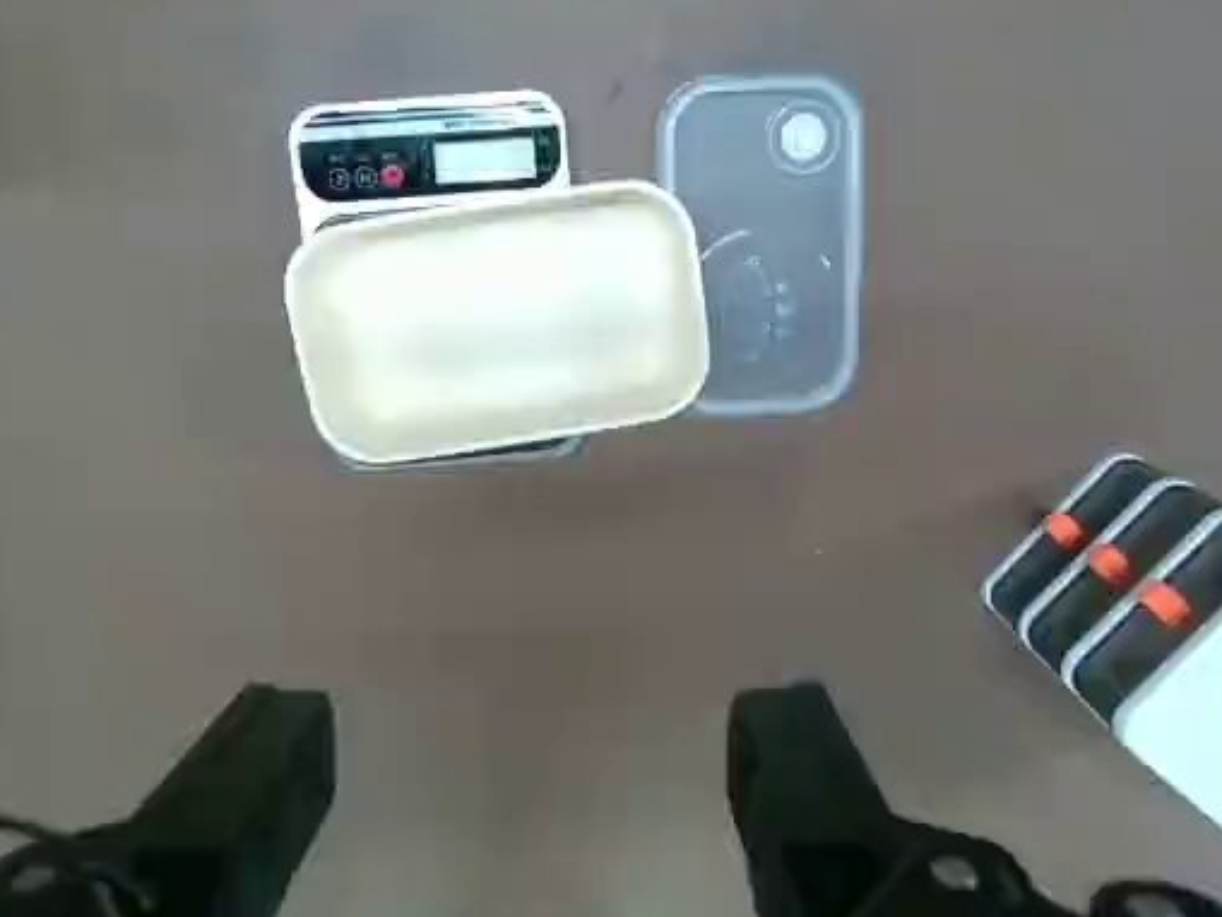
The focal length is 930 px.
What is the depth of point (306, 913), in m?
0.644
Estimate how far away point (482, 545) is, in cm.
57.8
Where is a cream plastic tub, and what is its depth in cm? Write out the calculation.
Position in the image: (523, 316)
Endpoints: (300, 355), (700, 284)
Size in pixels = sqrt((700 - 300)^2 + (355 - 284)^2) = 406 px
Real size: about 20.0 cm
Distance from the camera = focal length * real size / size in pixels = 930 * 20.0 / 406 = 45.8 cm
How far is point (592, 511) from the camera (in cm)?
57.6
